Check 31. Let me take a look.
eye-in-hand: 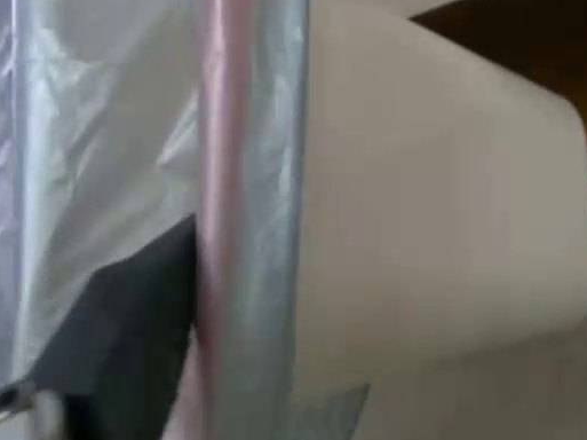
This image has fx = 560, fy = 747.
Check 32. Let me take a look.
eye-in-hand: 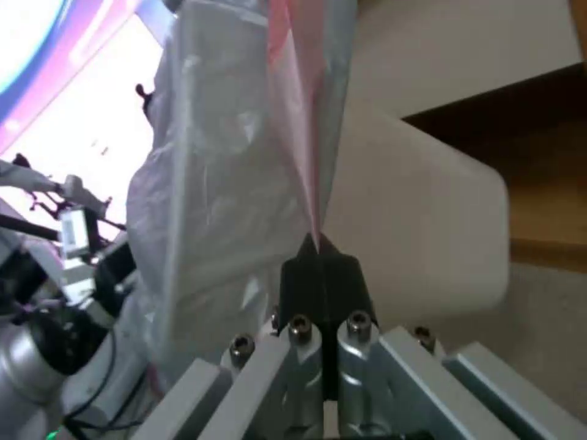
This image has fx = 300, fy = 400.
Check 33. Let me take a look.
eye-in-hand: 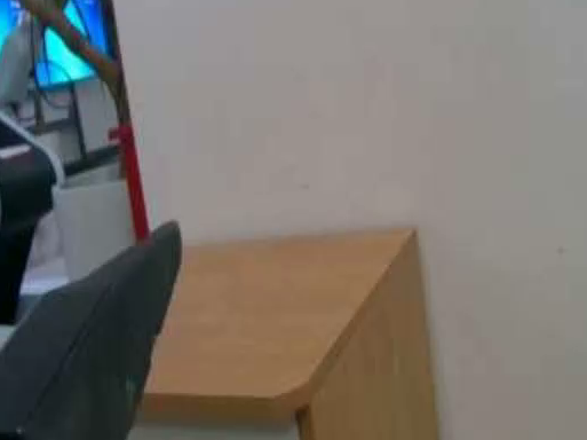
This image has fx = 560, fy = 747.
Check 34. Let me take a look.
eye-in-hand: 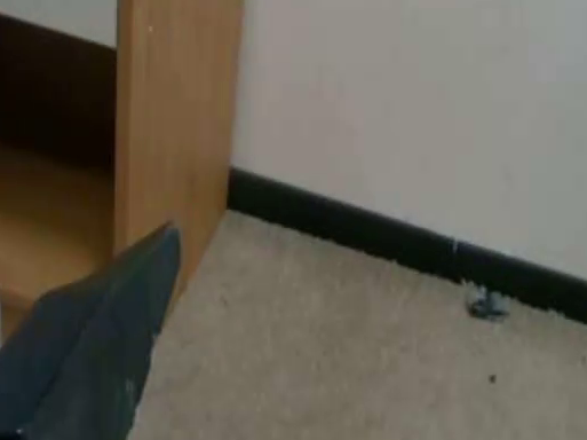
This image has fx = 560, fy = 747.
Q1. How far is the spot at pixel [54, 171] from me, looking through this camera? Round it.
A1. Relative to the camera, the spot at pixel [54, 171] sits at a depth of 75 cm.

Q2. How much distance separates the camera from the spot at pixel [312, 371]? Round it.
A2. The distance between the lens and the spot at pixel [312, 371] is 69 cm.

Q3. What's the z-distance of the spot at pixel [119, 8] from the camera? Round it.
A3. The depth of the spot at pixel [119, 8] is 47 cm.

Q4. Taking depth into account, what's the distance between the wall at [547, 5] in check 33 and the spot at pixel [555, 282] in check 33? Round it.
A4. Between the wall at [547, 5] in check 33 and the spot at pixel [555, 282] in check 33, the distance is 25 cm.

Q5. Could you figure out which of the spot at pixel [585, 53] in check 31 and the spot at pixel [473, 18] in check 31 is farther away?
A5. Between the spot at pixel [585, 53] in check 31 and the spot at pixel [473, 18] in check 31, the object deeper in the scene is the spot at pixel [473, 18] in check 31.

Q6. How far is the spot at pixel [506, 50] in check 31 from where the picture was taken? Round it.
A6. The estimated depth of the spot at pixel [506, 50] in check 31 from the camera is 70 cm.

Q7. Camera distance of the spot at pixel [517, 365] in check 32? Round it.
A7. Measured from the camera, the spot at pixel [517, 365] in check 32 is 44 cm away.

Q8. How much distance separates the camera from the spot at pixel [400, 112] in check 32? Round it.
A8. The spot at pixel [400, 112] in check 32 appears at a camera distance of 48 cm.

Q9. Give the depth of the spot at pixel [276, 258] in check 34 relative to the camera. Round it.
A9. The spot at pixel [276, 258] in check 34 appears at a camera distance of 82 cm.

